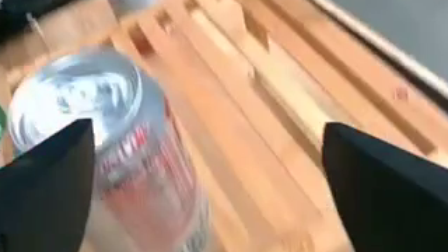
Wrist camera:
| gripper tip distance to the can seen at 116,157 | 67 mm |
